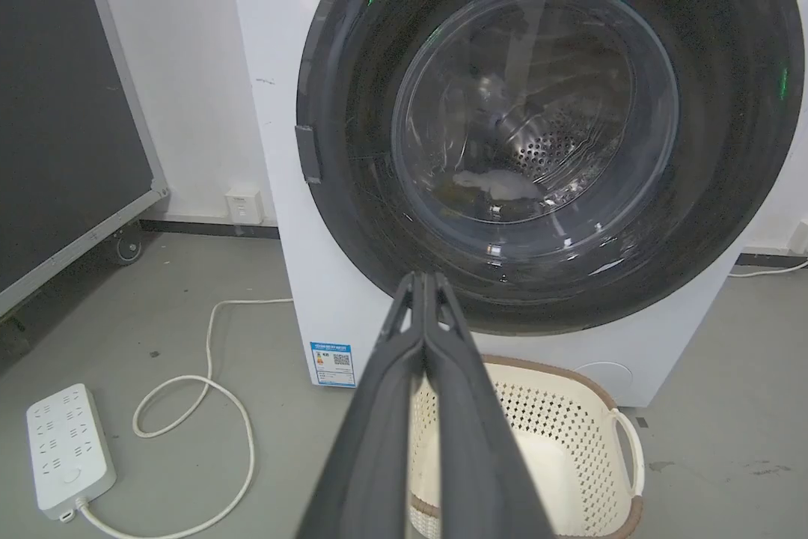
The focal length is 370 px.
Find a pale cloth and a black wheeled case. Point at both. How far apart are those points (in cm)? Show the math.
Pale cloth: pixel (494, 182), depth: about 46.9 cm
Black wheeled case: pixel (35, 150), depth: about 70.0 cm
Gap in the image plane: about 88.7 cm
Depth gap = 70.0 - 46.9 = 23.1 cm
Straight-line distance = sqrt(gap in the image plane^2 + depth gap^2) = sqrt(88.7^2 + 23.1^2) = 91.7 cm
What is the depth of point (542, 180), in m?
0.462
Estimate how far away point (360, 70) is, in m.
0.365
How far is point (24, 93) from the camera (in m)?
0.662
